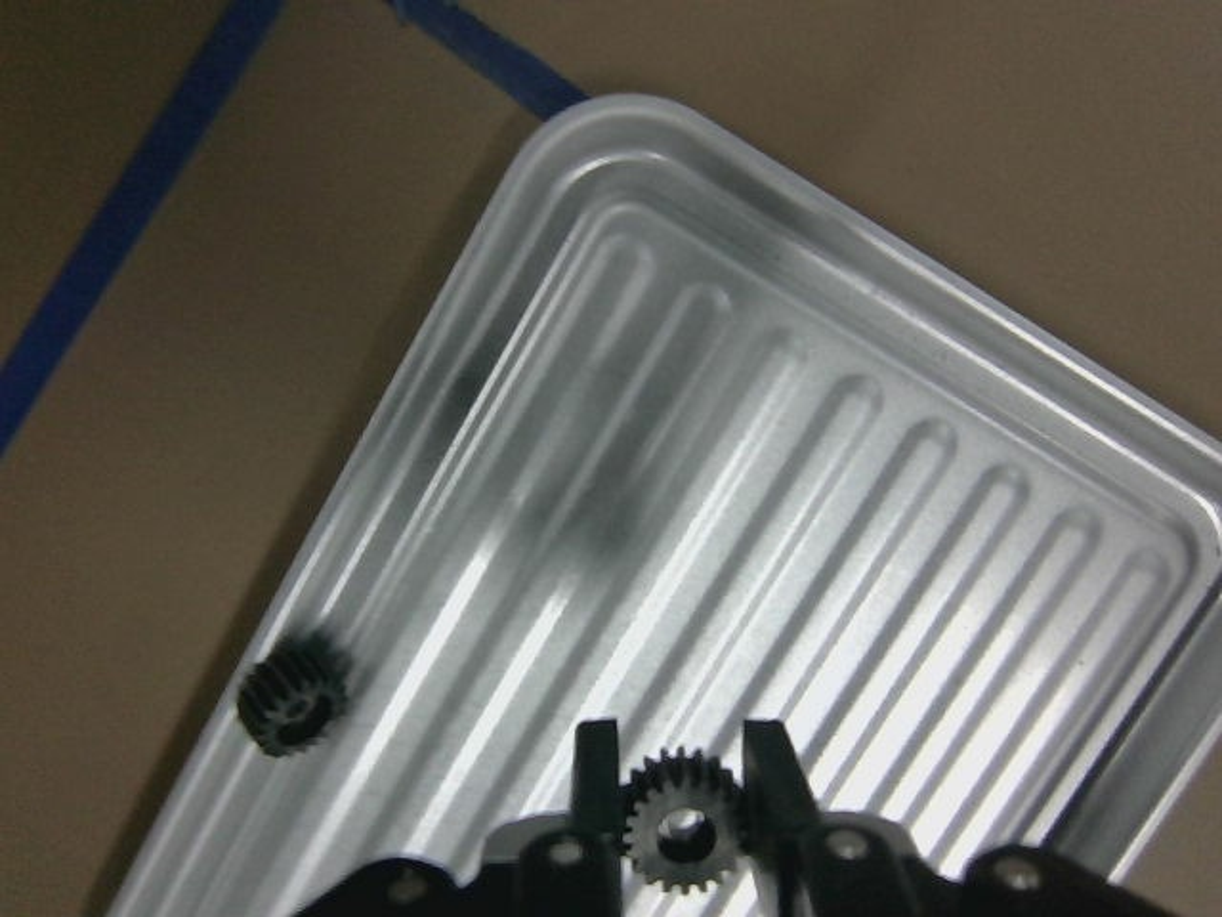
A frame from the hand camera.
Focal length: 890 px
Edge to edge, how wide is the small black toothed bearing gear at (291,696), in m? Digits only. Answer: 0.026
the depth at the ribbed silver metal tray, in m? Digits only. Answer: 0.202
How far off is the small black toothed bearing gear at (291,696) from whoever took this picture, in m? Digits only. Answer: 0.188
